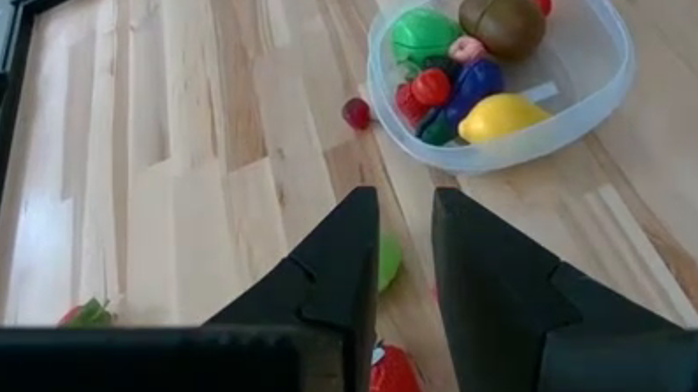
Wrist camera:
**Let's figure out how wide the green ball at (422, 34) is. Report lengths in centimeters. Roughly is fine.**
5

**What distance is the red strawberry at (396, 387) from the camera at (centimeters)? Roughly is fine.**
31

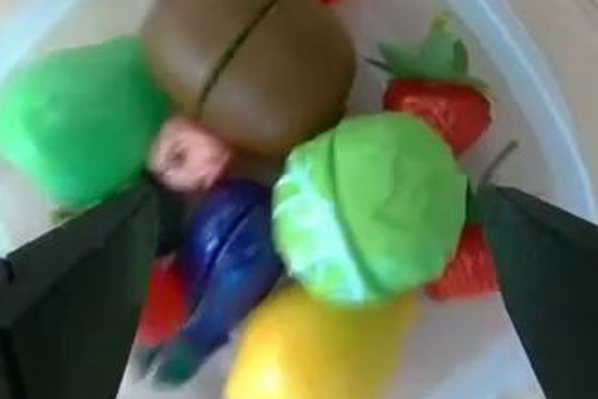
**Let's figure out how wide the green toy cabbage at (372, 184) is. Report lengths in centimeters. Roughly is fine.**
5

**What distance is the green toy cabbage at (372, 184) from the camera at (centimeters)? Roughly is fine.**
14

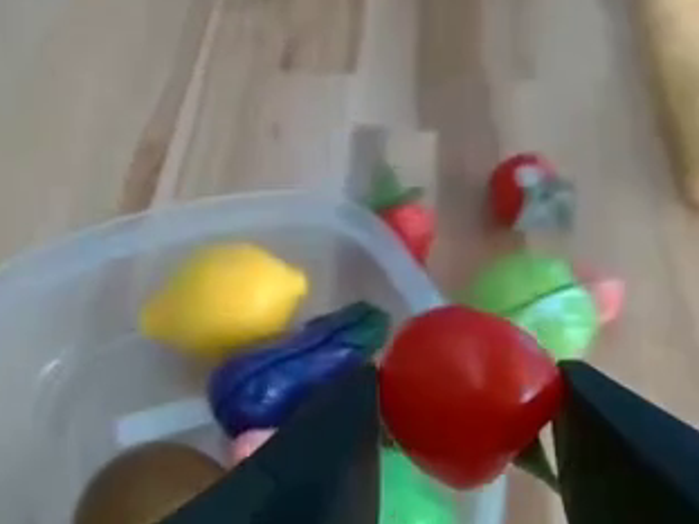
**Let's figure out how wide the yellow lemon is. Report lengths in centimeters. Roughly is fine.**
4

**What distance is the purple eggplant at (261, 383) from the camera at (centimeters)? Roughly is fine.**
24

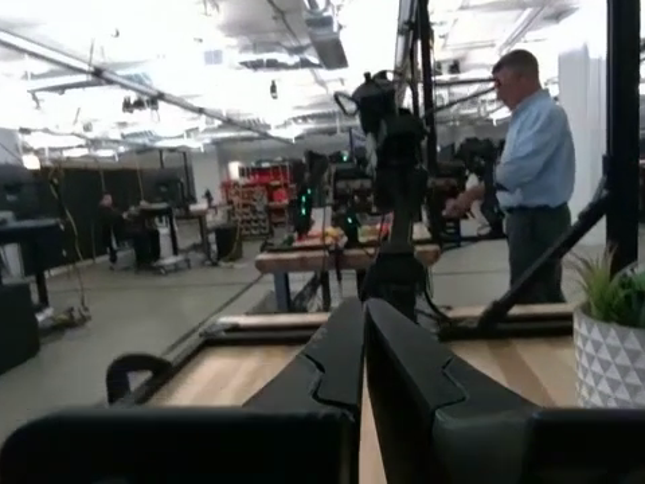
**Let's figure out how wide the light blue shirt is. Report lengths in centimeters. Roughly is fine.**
29

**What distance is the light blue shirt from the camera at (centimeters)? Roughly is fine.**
177

